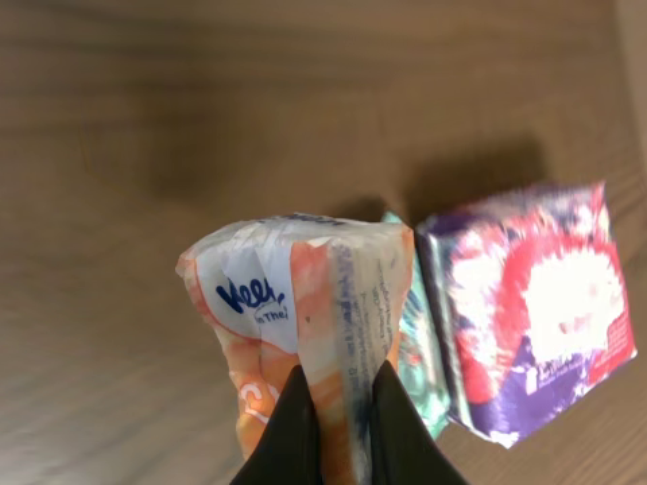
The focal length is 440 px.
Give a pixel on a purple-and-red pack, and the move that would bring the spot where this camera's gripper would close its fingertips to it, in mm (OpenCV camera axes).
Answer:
(533, 310), offset (107, 1, 129)

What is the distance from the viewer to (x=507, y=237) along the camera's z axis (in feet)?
0.72

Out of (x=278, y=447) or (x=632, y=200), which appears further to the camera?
(x=632, y=200)

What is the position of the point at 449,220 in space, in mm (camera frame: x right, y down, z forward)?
(68, -12, 234)

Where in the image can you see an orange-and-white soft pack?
(276, 310)

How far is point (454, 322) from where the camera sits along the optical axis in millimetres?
223

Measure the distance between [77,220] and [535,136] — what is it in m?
0.30

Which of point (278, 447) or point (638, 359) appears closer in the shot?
point (278, 447)

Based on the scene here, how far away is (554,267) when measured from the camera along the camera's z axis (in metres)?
0.23

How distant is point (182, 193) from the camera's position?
0.20 meters

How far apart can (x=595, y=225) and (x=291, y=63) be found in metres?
0.20

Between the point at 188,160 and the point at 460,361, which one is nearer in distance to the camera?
the point at 188,160

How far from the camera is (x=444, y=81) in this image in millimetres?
279

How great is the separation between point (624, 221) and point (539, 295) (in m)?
0.21

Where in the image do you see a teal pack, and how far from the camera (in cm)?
[418, 357], 20.8 cm

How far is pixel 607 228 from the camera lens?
26.2cm

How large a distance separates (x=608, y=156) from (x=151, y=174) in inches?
14.23

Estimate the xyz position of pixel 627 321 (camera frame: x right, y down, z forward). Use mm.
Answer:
(188, 49, 264)

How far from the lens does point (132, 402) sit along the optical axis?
193mm

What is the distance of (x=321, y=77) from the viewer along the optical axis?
0.24 metres
